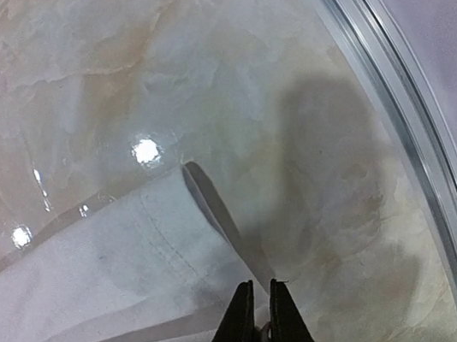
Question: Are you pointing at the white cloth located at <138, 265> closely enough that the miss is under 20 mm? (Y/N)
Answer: N.

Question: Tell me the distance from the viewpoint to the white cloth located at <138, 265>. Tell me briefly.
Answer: Estimated at 104 mm.

